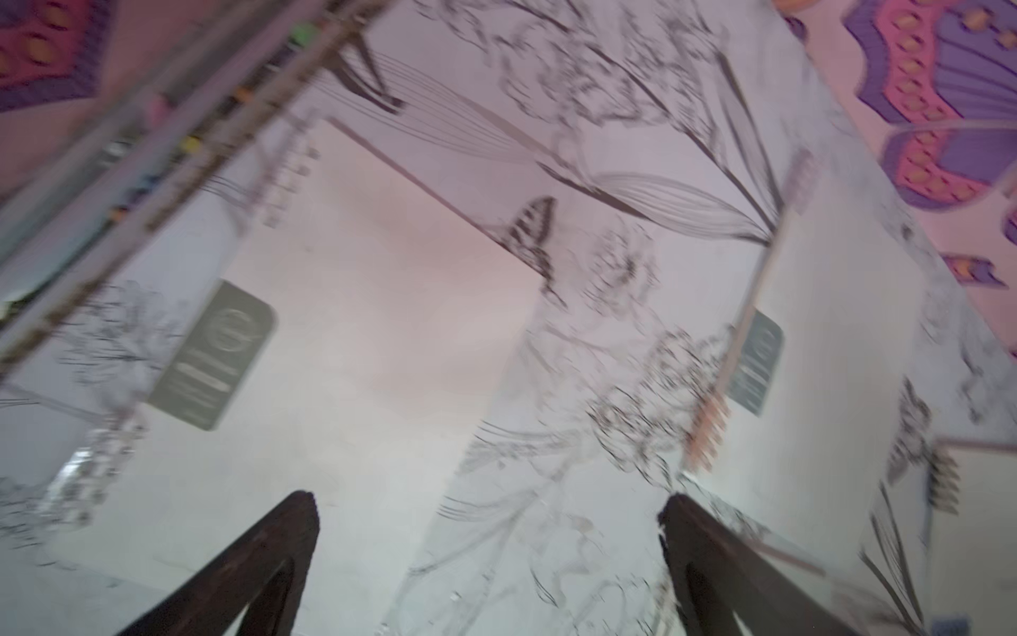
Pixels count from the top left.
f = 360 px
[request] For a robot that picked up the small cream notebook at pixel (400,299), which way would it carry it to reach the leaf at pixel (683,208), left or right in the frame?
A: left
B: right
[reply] B
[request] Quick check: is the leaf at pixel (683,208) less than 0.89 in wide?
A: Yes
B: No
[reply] B
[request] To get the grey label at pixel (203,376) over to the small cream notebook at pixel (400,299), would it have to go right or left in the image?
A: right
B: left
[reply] A
